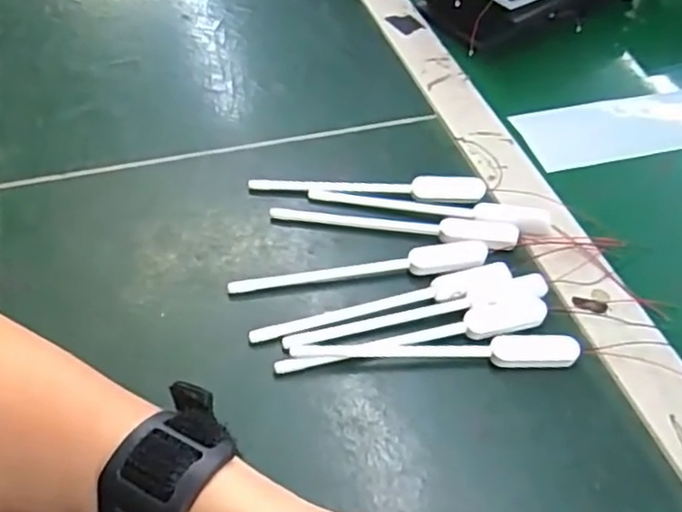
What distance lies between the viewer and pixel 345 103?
1.592ft

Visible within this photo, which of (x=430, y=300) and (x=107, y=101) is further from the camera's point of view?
(x=107, y=101)

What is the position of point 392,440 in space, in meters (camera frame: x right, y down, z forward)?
(0.024, 0.086, 0.321)

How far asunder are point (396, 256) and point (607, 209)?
0.15m

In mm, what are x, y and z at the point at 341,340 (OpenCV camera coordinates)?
(0, 43, 351)

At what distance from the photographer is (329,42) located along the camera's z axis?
54.0cm

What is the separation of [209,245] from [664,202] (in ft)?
0.93

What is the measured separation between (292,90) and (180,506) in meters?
0.34

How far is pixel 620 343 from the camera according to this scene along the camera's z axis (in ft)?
1.18

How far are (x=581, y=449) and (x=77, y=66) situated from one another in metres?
0.42

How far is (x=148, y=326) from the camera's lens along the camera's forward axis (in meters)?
0.36

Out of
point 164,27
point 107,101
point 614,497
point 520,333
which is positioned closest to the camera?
point 614,497

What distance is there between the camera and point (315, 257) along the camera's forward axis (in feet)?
1.27

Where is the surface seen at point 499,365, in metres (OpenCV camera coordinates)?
(0.080, 0.055, 0.349)

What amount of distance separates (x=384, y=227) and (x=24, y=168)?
229 millimetres

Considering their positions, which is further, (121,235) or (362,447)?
(121,235)

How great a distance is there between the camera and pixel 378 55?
0.53m

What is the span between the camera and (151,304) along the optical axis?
14.59 inches

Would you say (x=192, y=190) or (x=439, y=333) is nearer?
(x=439, y=333)

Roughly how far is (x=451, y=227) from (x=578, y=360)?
0.10 metres

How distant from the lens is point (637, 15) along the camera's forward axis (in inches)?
24.71

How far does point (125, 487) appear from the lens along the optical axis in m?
0.22

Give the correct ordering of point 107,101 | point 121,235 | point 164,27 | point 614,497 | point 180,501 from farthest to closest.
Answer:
point 164,27 → point 107,101 → point 121,235 → point 614,497 → point 180,501
